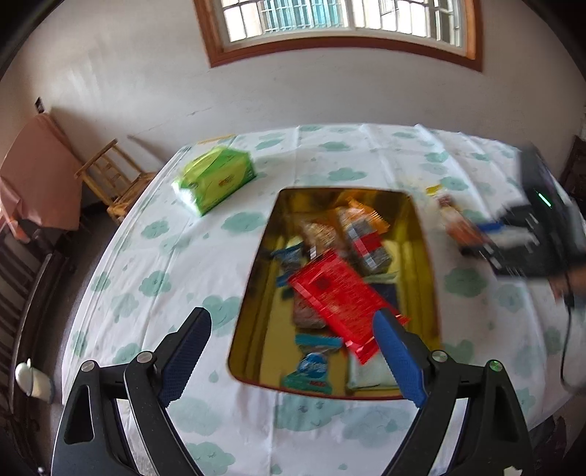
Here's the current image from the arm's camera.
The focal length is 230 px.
[INFO] wooden chair (x, y): (110, 179)
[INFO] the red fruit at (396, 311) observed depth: no red fruit in view
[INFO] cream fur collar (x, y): not in the image
[INFO] gold-lined red tin pixel: (256, 271)
